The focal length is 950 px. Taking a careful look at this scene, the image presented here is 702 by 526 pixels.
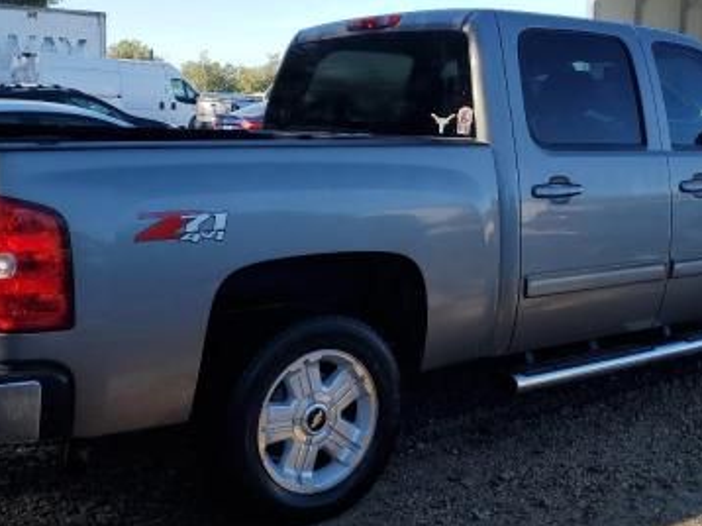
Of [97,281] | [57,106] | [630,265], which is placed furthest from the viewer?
[57,106]

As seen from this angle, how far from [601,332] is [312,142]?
1792 mm

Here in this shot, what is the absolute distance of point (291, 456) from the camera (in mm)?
3462

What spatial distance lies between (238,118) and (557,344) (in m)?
16.7

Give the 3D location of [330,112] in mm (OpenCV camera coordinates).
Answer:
(-102, -754, 4772)

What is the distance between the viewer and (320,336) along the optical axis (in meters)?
3.38

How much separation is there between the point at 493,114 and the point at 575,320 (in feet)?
3.31

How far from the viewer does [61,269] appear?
2775 mm

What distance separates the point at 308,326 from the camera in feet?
11.0

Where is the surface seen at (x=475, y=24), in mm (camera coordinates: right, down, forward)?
(524, -1002, 3975)

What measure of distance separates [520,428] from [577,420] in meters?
0.32

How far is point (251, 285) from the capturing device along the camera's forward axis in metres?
3.28

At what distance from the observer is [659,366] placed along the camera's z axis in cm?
559

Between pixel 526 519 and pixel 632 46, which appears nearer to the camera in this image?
pixel 526 519

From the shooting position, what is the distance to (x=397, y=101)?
4325mm

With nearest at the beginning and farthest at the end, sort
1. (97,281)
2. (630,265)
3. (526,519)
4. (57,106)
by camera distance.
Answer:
(97,281) < (526,519) < (630,265) < (57,106)

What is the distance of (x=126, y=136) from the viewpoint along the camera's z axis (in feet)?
13.1

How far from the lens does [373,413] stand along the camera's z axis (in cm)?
360

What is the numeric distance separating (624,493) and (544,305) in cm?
83

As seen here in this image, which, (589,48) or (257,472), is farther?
(589,48)

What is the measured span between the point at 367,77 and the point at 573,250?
4.31ft

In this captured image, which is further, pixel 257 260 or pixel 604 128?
pixel 604 128

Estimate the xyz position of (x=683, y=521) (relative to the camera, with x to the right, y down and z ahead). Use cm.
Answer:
(127, 98, 363)
